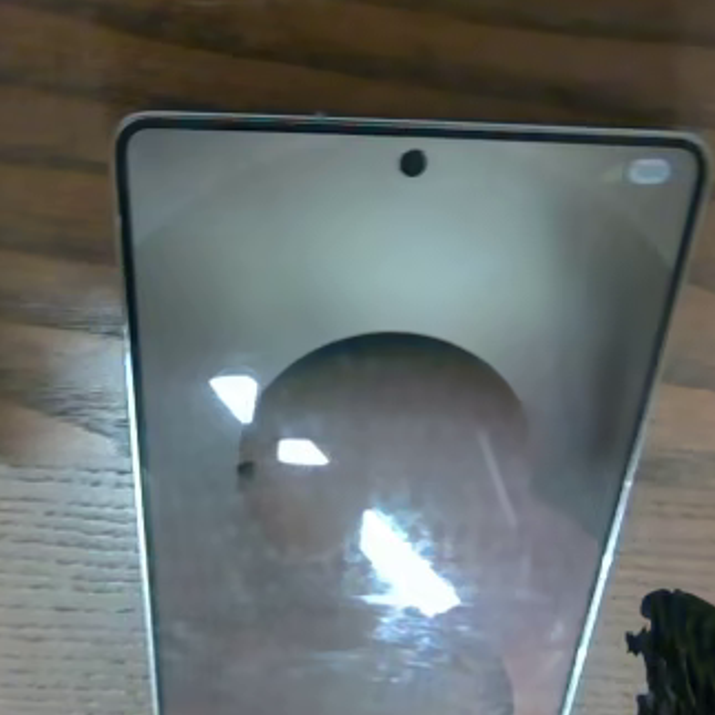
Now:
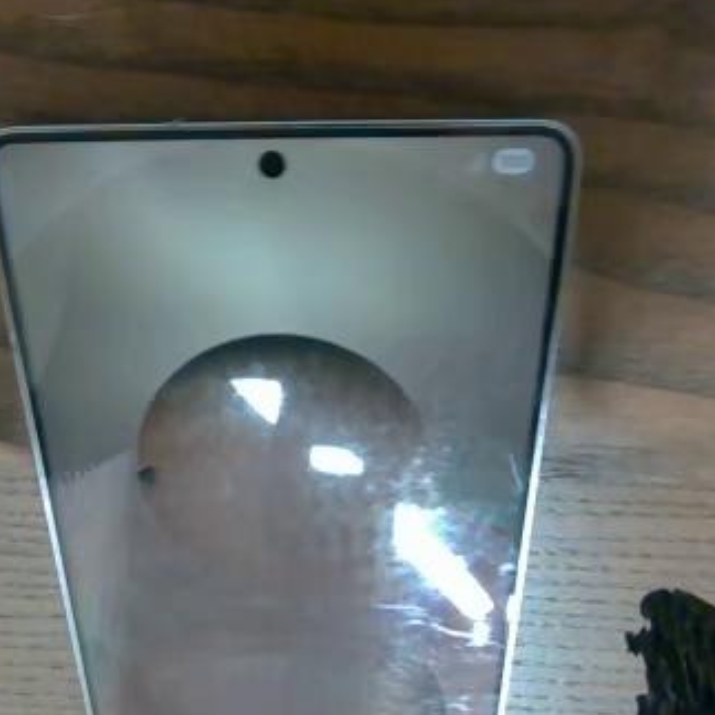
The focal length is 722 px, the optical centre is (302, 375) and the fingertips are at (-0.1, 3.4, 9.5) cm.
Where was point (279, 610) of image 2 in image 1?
[364, 606]
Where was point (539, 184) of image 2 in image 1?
[670, 195]
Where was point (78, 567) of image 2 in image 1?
[162, 561]
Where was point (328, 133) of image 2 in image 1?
[473, 135]
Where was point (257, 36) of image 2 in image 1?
[398, 34]
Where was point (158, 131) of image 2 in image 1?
[302, 124]
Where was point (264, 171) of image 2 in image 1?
[403, 169]
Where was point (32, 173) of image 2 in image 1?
[167, 159]
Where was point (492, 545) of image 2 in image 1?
[580, 546]
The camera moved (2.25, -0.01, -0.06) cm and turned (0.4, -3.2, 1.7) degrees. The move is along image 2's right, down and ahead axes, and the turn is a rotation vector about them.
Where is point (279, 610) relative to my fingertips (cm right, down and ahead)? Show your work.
Same point in image 1: (364, 606)
Lens distortion: small
Corrected for the turn = (364, 606) rotated by (-0.4, 3.2, -1.7) degrees = (412, 611)
Shift in x = 412 - 279 = 133 px
Pixels from centre = 412 - 302 = 110 px
Depth = (focal length * move right - pixels from centre * move ahead) / shift = (722 * 2.25 - 110 * (-0.06)) / 133 = (1624.5 - (-6.6)) / 133 = 1631.1 / 133 = 12.3 cm
Right of the camera = (x - centre x) * depth / focal length = (279 - 302) * 12.3 / 722 = -0.4 cm
Down from the camera = (y - centre y) * depth / focal length = (610 - 375) * 12.3 / 722 = 4.0 cm
Offset = (right, down, depth) - fingertips = (-0.4, 4.0, 12.3) - (-0.1, 3.4, 9.5) = (-0.3, 0.6, 2.8) cm
If I closed now, would that point be between the fingertips? no
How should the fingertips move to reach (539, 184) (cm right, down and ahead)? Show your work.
Same point in image 1: (670, 195)
Lens distortion: small
Corrected for the turn = (670, 195) rotated by (-0.4, 3.2, -1.7) degrees = (716, 183)
Shift in x = 716 - 539 = 177 px
Pixels from centre = 716 - 302 = 414 px
Depth = (focal length * move right - pixels from centre * move ahead) / shift = (722 * 2.25 - 414 * (-0.06)) / 177 = (1624.5 - (-24.84)) / 177 = 1649.34 / 177 = 9.3 cm
Right of the camera = (x - centre x) * depth / focal length = (539 - 302) * 9.3 / 722 = 3.1 cm
Down from the camera = (y - centre y) * depth / focal length = (184 - 375) * 9.3 / 722 = -2.5 cm
Offset = (right, down, depth) - fingertips = (3.1, -2.5, 9.3) - (-0.1, 3.4, 9.5) = (3.2, -5.9, -0.2) cm
If I closed now, would that point be between the fingertips? no
